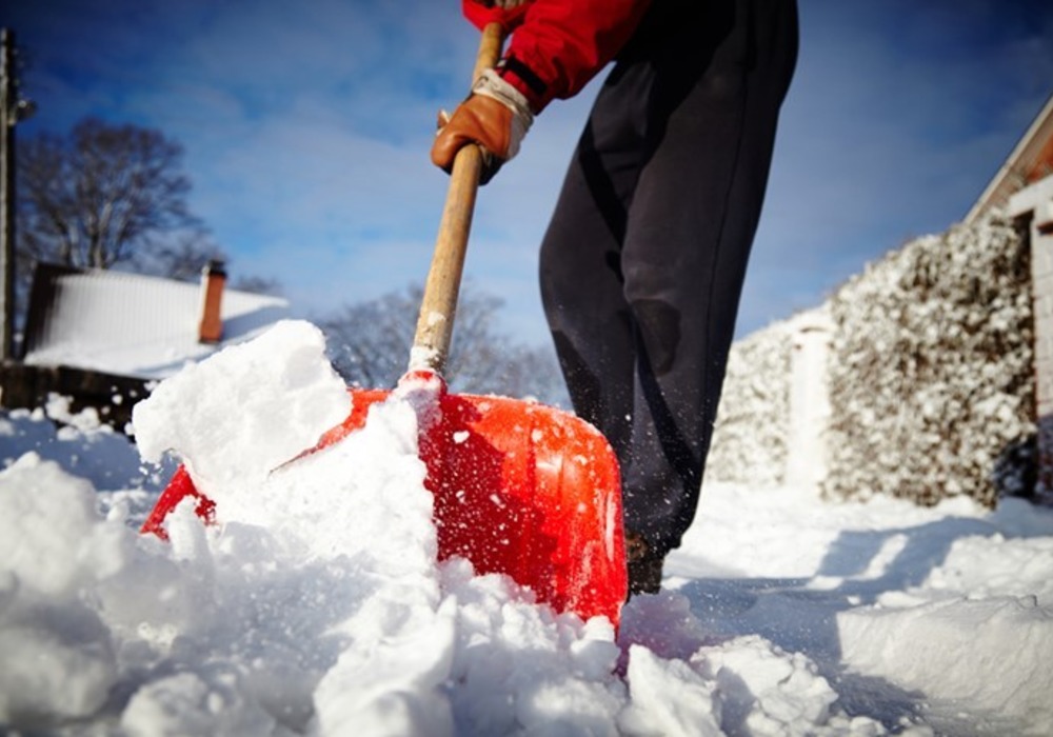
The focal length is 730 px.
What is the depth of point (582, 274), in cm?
144.1
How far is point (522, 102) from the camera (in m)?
1.189
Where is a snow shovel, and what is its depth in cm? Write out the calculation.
Pixel: (492, 449)
Edge pixels: (483, 32), (584, 617)
Size in the image = sqrt((584 - 483)^2 + (617 - 32)^2) = 594 px
True size: about 78.6 cm
Depth = focal length * true size / size in the image = 730 * 78.6 / 594 = 96.6 cm
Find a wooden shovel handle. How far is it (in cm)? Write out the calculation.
Pixel: (451, 238)
Edge pixels: (425, 367), (495, 23)
Size in the image = sqrt((495 - 425)^2 + (367 - 23)^2) = 351 px
True size: about 54.0 cm
Depth = focal length * true size / size in the image = 730 * 54.0 / 351 = 112.3 cm
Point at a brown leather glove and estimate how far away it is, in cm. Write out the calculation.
Pixel: (484, 125)
Edge pixels: (439, 167), (519, 92)
Size in the image = sqrt((519 - 439)^2 + (167 - 92)^2) = 110 px
True size: about 17.9 cm
Depth = focal length * true size / size in the image = 730 * 17.9 / 110 = 118.8 cm
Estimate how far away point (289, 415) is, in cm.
89.6
